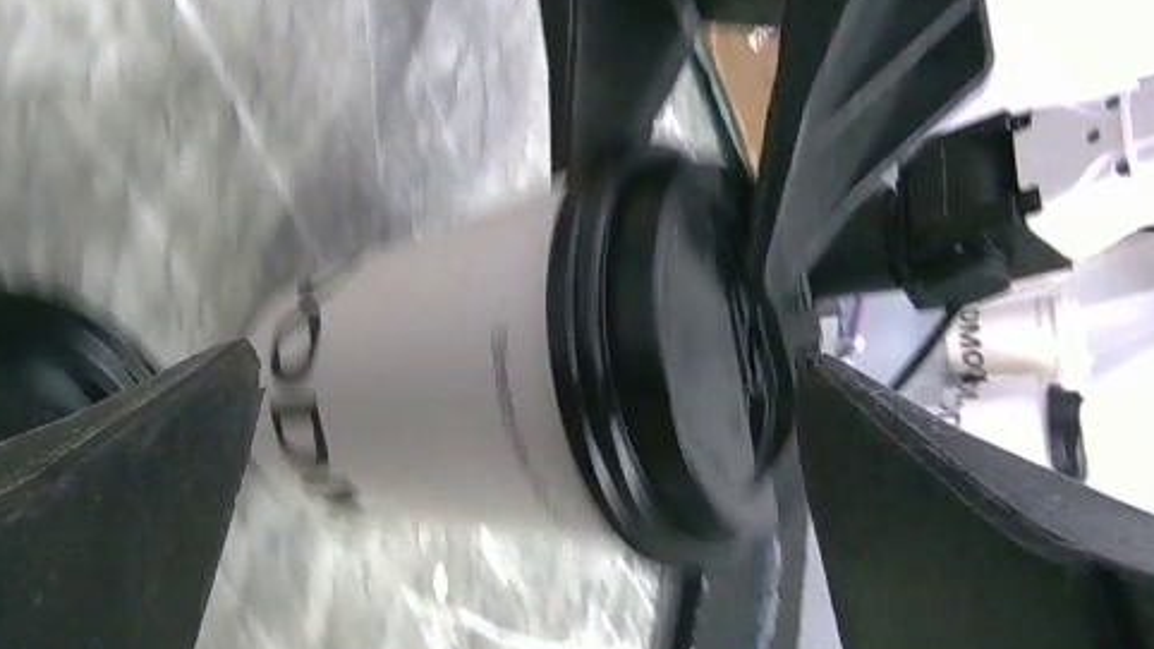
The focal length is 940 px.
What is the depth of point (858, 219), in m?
0.512
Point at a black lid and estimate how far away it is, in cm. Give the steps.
Pixel: (671, 367)
Opposite edges: (621, 163), (718, 559)
Size in the image = sqrt((718 - 621)**2 + (559 - 163)**2) = 408 px
Actual size ~ 7.7 cm
Distance = focal length * actual size / size in the image = 940 * 7.7 / 408 = 17.7 cm
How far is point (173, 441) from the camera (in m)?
0.119
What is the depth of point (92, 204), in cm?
20.5
